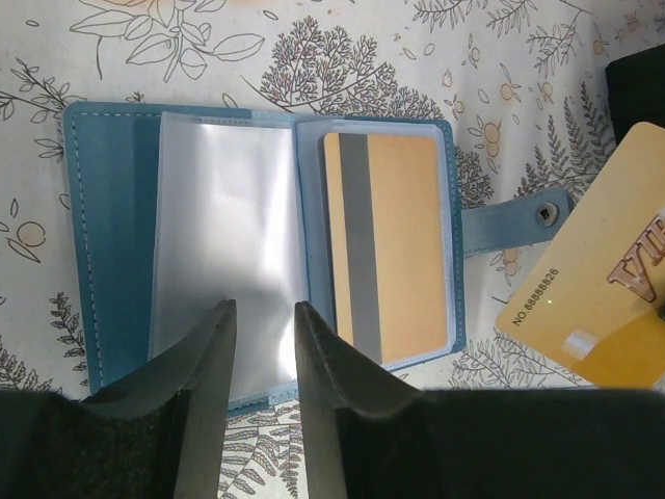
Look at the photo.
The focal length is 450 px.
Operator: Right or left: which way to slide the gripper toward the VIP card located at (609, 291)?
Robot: right
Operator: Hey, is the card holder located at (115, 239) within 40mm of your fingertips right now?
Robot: no
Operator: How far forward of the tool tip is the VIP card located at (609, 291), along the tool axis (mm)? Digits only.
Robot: 7
